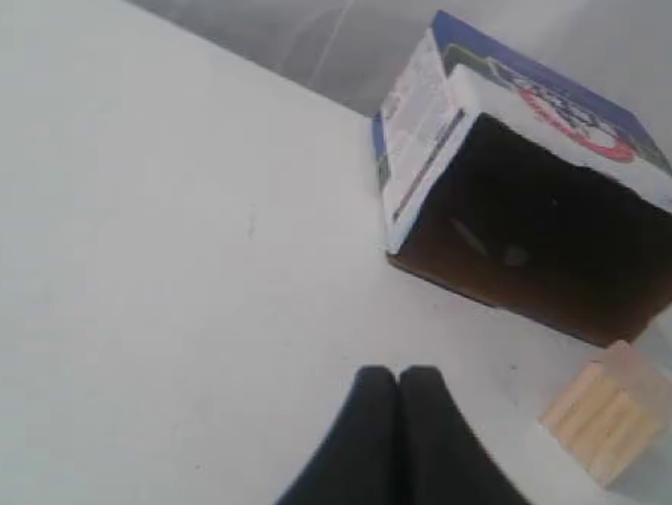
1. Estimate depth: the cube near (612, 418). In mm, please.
465 millimeters.
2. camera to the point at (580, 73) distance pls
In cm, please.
78.6 centimeters.
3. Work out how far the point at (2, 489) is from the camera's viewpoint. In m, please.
0.294 meters.
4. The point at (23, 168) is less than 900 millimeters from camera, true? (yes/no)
Yes.
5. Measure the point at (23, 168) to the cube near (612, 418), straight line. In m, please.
0.383 meters.
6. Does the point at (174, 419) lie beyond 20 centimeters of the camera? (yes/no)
Yes.
